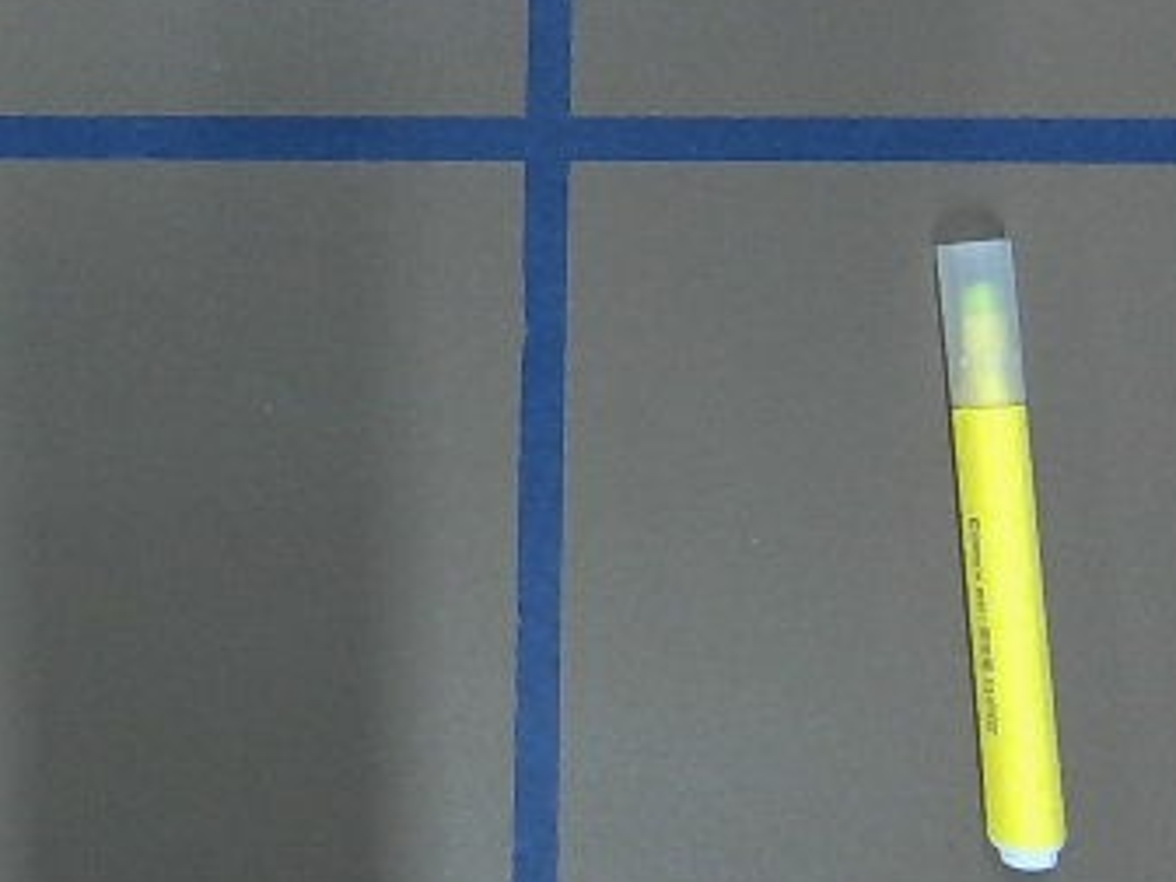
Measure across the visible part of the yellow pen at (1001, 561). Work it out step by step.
Real size: about 13.3 cm
Edge pixels: (972, 244), (1029, 868)
Size in the image = sqrt((1029 - 972)^2 + (868 - 244)^2) = 627 px
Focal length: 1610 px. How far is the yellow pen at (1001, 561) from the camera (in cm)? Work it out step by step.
Depth = focal length * real size / size in the image = 1610 * 13.3 / 627 = 34.2 cm
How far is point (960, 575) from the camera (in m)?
0.36
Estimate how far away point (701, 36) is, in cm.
36.5
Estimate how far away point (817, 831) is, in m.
0.36
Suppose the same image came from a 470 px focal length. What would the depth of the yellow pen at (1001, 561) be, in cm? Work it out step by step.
Depth = focal length * real size / size in the image = 470 * 13.3 / 627 = 10.0 cm
